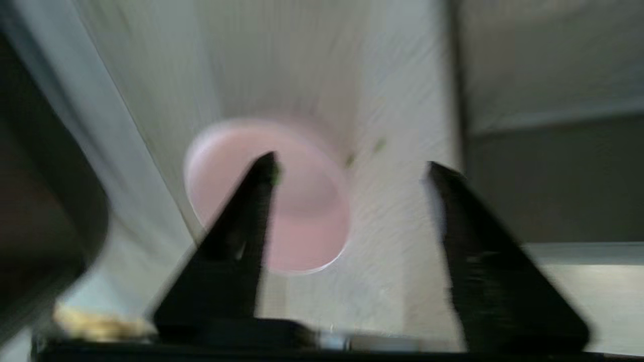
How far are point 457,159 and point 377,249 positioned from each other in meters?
0.102

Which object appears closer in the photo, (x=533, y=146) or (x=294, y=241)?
(x=533, y=146)

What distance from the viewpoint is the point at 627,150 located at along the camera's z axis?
7.58 inches

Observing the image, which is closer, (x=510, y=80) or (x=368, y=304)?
(x=510, y=80)

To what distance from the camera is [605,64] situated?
7.00 inches

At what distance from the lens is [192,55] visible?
0.233 m

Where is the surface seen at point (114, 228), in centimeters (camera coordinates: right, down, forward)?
(-23.2, 5.0, 35.7)

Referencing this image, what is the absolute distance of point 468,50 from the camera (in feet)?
0.623

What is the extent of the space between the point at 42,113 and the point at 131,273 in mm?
209

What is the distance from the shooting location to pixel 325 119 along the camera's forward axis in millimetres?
232

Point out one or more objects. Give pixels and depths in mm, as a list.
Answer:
- bowl (307, 210): 271 mm

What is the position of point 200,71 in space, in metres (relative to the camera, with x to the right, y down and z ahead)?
(-0.091, -0.082, 0.238)

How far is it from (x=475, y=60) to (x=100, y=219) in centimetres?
35.7

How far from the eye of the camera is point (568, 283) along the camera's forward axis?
0.242 meters

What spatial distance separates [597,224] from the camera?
0.693 feet

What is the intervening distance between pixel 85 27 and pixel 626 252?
0.412 metres

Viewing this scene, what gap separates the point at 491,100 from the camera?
0.201 metres
